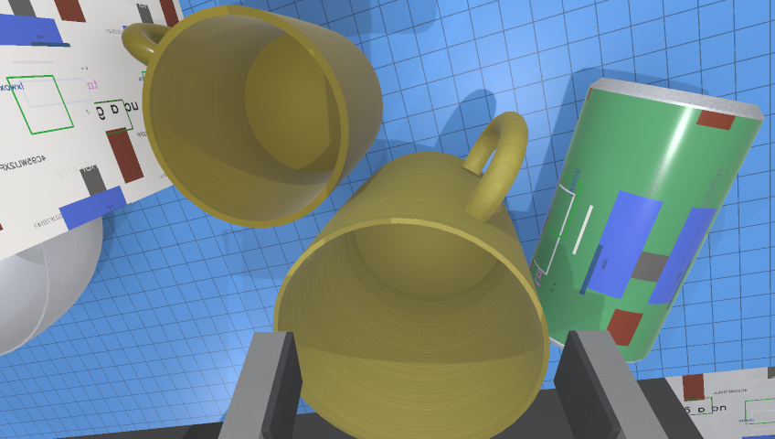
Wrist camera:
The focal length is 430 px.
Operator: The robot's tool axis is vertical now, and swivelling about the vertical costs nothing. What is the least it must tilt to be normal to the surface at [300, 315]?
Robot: 90°.
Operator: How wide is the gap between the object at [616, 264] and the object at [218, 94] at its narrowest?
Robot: 9 centimetres.
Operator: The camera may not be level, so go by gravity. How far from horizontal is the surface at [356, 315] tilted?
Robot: 89°.
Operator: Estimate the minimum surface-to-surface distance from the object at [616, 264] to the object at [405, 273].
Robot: 1 centimetre.
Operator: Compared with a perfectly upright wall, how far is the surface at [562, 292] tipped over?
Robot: 46°.
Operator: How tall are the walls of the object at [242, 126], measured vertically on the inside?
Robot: 8 centimetres.
